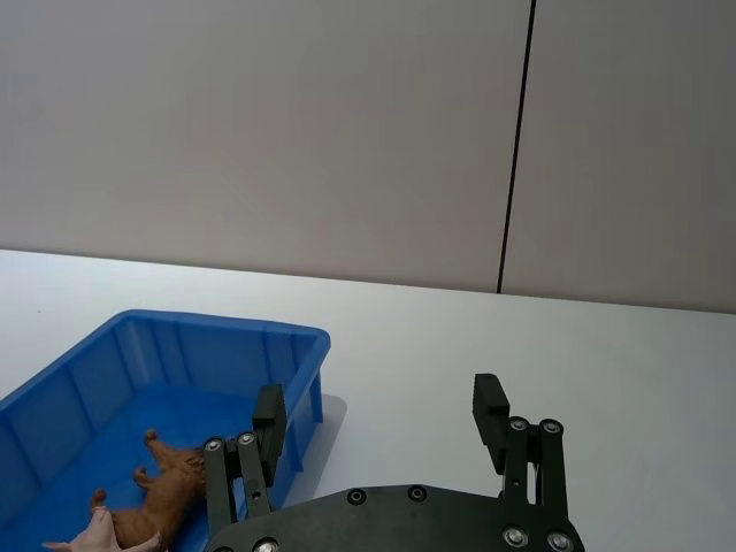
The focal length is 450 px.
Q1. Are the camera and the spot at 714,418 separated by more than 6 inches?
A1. yep

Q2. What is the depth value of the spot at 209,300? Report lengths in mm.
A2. around 515 millimetres

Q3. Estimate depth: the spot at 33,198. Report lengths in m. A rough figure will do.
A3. around 0.60 metres

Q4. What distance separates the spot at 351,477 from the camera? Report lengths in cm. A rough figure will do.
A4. around 31 centimetres

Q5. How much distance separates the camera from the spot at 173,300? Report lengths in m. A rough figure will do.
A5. around 0.52 metres

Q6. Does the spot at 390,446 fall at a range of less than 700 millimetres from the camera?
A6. yep

